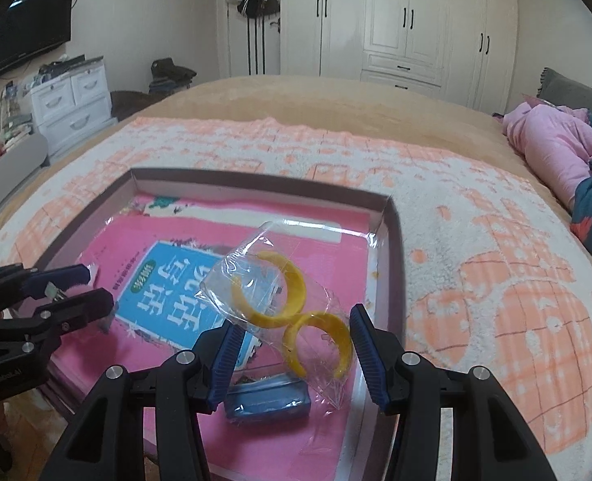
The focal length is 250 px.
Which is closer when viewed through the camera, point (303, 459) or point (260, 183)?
point (303, 459)

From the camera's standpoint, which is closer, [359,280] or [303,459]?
[303,459]

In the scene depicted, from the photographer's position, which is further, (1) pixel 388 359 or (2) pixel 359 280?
(2) pixel 359 280

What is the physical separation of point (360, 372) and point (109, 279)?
21.8 centimetres

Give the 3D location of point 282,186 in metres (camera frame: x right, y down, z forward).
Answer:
(-0.012, -0.050, 0.231)

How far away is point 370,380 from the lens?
7.5 cm

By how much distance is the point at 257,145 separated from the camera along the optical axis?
1.206 ft

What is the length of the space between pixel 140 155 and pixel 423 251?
1.501 feet

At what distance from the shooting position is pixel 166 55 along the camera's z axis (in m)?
1.69

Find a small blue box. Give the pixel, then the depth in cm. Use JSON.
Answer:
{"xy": [267, 400], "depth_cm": 9.8}

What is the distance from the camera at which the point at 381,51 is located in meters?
1.75

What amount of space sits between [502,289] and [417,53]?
8.232 feet

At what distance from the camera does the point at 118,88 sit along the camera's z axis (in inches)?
53.23

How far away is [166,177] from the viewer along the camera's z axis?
25.6cm

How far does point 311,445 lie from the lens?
0.10 metres

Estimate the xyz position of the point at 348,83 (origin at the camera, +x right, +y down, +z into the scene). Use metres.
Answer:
(0.261, -0.787, 1.064)

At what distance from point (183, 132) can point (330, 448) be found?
1.761 ft

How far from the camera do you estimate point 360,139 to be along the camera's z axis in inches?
15.82
